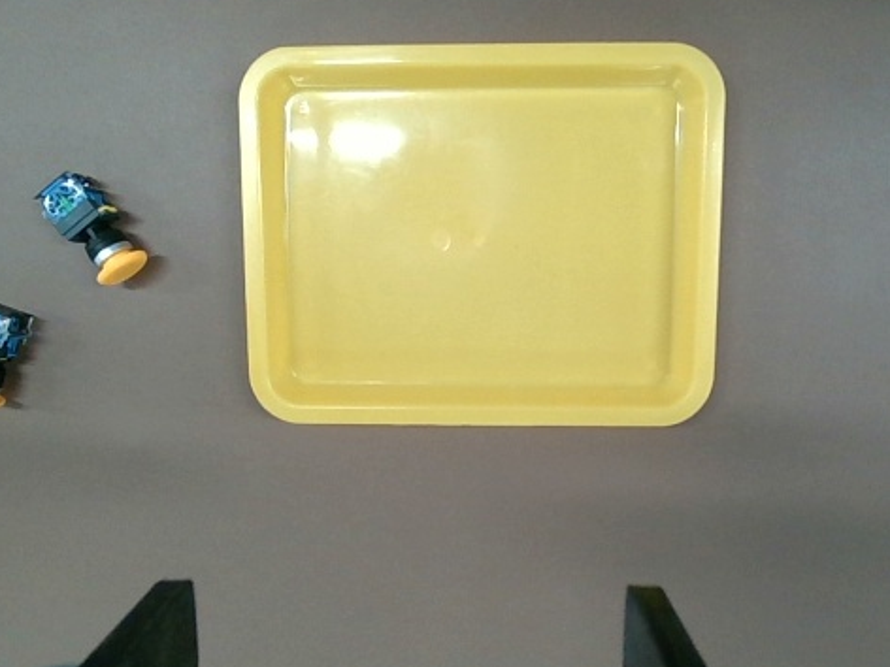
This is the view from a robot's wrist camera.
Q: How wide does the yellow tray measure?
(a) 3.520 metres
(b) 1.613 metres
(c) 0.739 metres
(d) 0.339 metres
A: d
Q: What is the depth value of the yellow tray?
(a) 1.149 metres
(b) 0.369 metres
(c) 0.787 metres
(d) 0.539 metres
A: d
